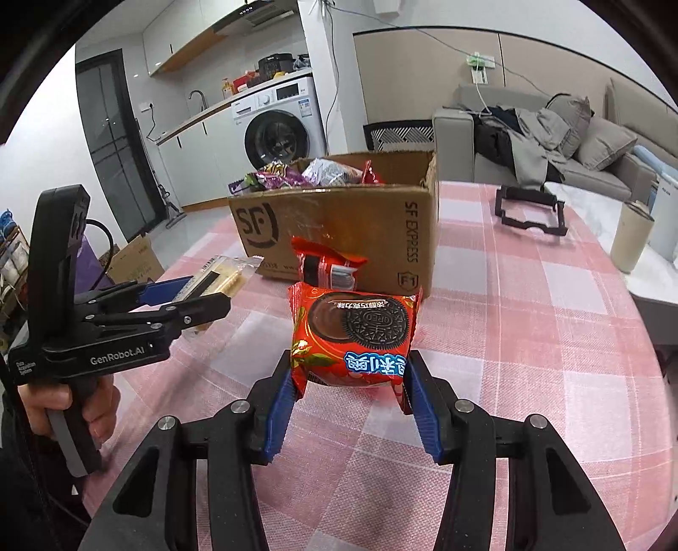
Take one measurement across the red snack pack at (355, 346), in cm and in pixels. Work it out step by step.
Actual size ≈ 4.9 cm
Opposite edges: (292, 340), (408, 352)
Size in the image = √((408 − 292)² + (352 − 340)²) = 117 px
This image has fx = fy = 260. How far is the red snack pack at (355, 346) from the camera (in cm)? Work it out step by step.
Depth = focal length × actual size ÷ size in the image = 260 × 4.9 ÷ 117 = 10.9 cm
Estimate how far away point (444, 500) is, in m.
0.12
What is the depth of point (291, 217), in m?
0.23
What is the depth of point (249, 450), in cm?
6.2
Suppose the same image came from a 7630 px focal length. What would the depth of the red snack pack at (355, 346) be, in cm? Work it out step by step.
Depth = focal length × actual size ÷ size in the image = 7630 × 4.9 ÷ 117 = 319.5 cm
